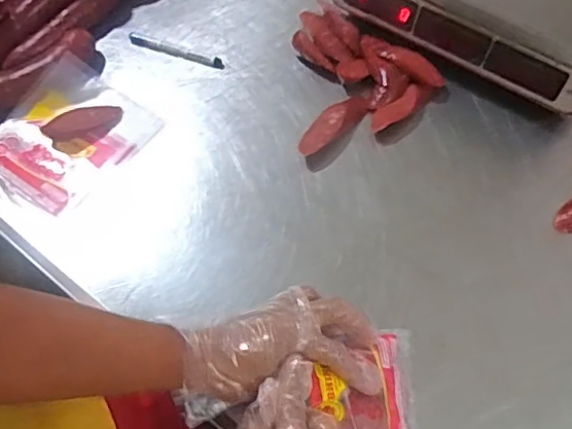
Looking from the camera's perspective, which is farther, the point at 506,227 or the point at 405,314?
the point at 506,227

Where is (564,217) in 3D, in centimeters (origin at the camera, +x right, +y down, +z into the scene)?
(31.7, 0.5, 67.1)

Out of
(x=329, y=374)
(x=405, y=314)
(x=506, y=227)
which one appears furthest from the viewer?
(x=506, y=227)

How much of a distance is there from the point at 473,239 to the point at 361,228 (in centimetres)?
12.9

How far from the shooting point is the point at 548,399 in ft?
1.87

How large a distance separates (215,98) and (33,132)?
233 millimetres

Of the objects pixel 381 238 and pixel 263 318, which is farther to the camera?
pixel 381 238

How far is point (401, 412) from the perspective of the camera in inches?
21.51

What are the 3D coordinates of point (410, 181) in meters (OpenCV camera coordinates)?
(0.148, -0.038, 0.700)

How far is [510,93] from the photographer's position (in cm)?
73.6

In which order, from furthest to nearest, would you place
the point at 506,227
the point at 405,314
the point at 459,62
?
the point at 459,62
the point at 506,227
the point at 405,314

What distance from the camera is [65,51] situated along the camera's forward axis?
73.4 centimetres

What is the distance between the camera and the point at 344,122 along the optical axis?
733 millimetres

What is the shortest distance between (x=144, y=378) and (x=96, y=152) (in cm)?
34.0

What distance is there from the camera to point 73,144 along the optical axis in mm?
724

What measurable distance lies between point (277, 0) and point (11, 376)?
625 mm

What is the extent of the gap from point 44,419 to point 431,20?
62.6 cm

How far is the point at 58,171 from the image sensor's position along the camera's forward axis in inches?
28.05

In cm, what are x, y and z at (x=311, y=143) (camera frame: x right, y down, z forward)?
(3.0, -8.4, 71.6)

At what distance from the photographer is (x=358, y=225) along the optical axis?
666 mm

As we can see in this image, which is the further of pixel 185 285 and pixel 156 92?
pixel 156 92

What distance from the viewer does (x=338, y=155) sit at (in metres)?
0.72

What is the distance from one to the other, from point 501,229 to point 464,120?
15.2 centimetres
